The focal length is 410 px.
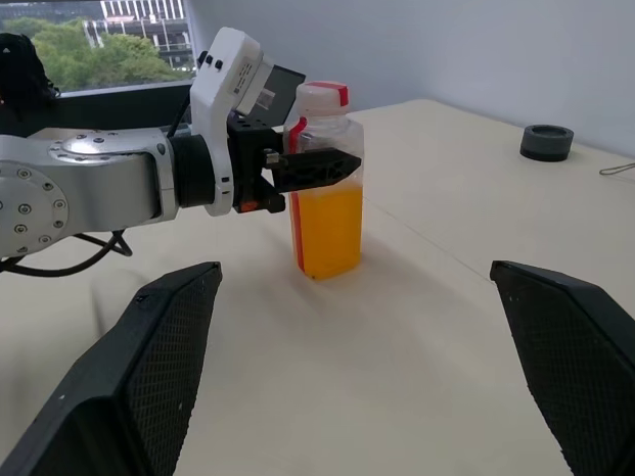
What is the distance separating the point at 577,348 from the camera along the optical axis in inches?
2.78

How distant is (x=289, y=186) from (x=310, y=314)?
0.340 feet

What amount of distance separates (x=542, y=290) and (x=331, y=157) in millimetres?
231

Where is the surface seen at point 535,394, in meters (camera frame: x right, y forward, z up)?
(0.046, 0.085, -0.033)

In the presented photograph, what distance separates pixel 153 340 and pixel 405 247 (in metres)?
0.358

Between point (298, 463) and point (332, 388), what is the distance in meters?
0.053

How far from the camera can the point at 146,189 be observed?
25.3 cm

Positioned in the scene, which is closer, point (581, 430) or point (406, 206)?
point (581, 430)

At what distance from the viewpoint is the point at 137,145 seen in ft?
0.809

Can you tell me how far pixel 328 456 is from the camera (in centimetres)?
22.3

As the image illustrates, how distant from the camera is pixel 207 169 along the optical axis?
26.7cm

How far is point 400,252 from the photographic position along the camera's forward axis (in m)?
0.395

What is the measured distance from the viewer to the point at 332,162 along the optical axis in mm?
300

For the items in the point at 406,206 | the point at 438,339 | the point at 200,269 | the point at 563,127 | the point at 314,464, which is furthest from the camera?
the point at 563,127

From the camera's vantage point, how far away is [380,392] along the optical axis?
25.7cm

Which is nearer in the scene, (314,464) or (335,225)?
(314,464)

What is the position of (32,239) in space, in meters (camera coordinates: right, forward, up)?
(-0.162, 0.226, -0.001)

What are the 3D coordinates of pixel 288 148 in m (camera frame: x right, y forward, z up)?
(-0.021, 0.294, 0.065)

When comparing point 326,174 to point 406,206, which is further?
point 406,206

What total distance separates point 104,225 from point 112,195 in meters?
0.021

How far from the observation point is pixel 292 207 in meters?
0.339

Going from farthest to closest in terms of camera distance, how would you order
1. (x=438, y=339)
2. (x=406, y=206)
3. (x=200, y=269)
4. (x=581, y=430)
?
(x=406, y=206)
(x=438, y=339)
(x=200, y=269)
(x=581, y=430)

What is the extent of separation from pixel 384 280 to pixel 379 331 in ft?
0.208
